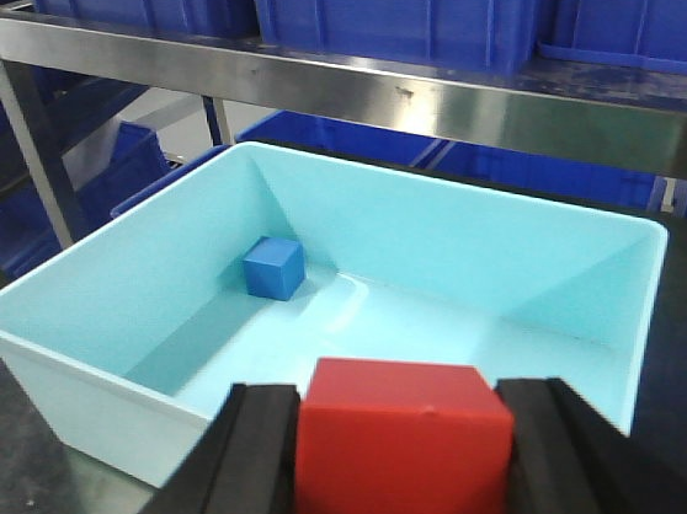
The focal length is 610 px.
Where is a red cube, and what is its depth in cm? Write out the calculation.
Location: (404, 455)
Endpoints: (296, 463), (506, 475)
Apparent size = sqrt((506 - 296)^2 + (475 - 463)^2) = 210 px
Real size ≈ 3.3 cm
Distance = focal length * real size / apparent size = 610 * 3.3 / 210 = 9.6 cm
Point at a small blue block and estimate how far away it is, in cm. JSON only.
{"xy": [272, 266], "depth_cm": 45.4}
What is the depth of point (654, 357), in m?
0.426
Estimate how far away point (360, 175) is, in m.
0.443
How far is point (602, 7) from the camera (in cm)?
66.0
